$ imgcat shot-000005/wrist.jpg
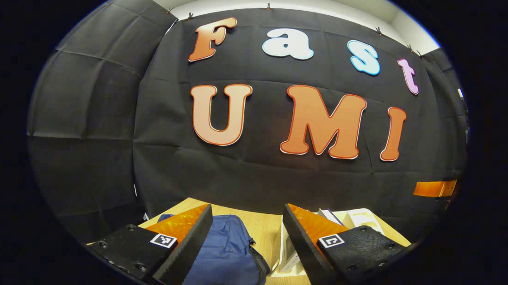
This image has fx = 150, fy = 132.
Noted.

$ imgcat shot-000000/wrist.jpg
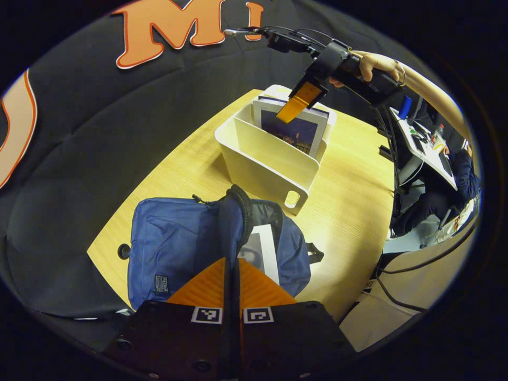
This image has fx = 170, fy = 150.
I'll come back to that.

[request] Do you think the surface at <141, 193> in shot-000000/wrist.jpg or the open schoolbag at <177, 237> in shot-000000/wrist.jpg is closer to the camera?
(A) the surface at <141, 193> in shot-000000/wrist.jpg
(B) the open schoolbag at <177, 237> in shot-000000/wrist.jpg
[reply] B
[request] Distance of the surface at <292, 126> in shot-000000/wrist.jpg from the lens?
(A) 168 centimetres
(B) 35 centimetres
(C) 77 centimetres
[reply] B
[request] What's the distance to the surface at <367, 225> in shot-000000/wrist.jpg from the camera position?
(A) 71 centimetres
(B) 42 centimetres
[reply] B
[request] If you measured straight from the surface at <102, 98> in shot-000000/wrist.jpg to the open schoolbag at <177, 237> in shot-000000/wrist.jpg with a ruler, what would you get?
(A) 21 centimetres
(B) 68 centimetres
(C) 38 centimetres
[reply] C
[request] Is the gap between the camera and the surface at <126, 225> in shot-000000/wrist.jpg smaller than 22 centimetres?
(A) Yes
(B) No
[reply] B
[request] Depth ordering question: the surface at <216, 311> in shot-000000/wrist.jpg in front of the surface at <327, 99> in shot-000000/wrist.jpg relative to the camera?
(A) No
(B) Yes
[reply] B
